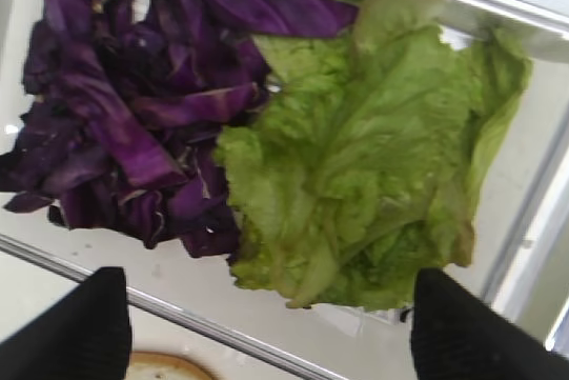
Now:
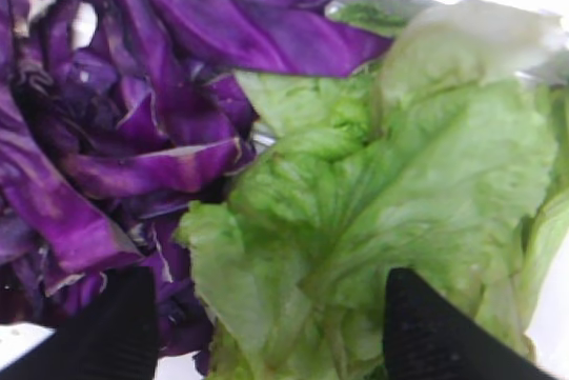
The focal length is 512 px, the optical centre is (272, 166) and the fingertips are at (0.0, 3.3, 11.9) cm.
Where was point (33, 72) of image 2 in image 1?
[107, 37]
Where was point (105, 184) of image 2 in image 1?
[162, 118]
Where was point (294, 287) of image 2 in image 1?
[299, 190]
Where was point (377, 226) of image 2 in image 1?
[353, 134]
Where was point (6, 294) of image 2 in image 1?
[88, 206]
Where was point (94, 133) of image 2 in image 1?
[152, 81]
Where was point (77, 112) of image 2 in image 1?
[138, 68]
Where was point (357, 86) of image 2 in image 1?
[340, 44]
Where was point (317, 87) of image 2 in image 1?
[312, 46]
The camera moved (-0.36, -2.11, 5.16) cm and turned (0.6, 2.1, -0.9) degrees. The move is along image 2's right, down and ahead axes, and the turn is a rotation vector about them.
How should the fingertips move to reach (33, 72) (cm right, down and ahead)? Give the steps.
Match in image 1: (107, 37)
Lens distortion: small
With the camera's turn undone = (107, 37) rotated by (-0.6, -2.1, 0.9) degrees = (89, 38)
Parallax in x = 89 - 33 = 56 px
Pixels from centre = 89 - 272 = -183 px
Depth = (focal length * move right - pixels from centre * move ahead) / parallax = (512 * (-0.36) - (-183) * 5.16) / 56 = (-184.32 - (-944.28)) / 56 = 759.96 / 56 = 13.6 cm
Right of the camera = (x - centre x) * depth / focal length = (33 - 272) * 13.6 / 512 = -6.3 cm
Down from the camera = (y - centre y) * depth / focal length = (72 - 166) * 13.6 / 512 = -2.5 cm
From the fingertips = (right, down, depth) - fingertips = (-6.3, -2.5, 13.6) - (0.0, 3.3, 11.9) = (-6.3, -5.8, 1.7) cm
Between the fingers? no
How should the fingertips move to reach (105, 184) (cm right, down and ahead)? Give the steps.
Match in image 1: (162, 118)
Lens distortion: small
With the camera's turn undone = (162, 118) rotated by (-0.6, -2.1, 0.9) degrees = (143, 121)
Parallax in y = 121 - 184 = -63 px
Pixels from centre = 121 - 166 = -45 px
Depth = (focal length * move down - pixels from centre * move ahead) / parallax = (512 * (-2.11) - (-45) * 5.16) / (-63) = (-1080.32 - (-232.2)) / (-63) = -848.12 / (-63) = 13.5 cm
Right of the camera = (x - centre x) * depth / focal length = (105 - 272) * 13.5 / 512 = -4.4 cm
Down from the camera = (y - centre y) * depth / focal length = (184 - 166) * 13.5 / 512 = 0.5 cm
From the fingertips = (right, down, depth) - fingertips = (-4.4, 0.5, 13.5) - (0.0, 3.3, 11.9) = (-4.4, -2.8, 1.6) cm
Between the fingers? no
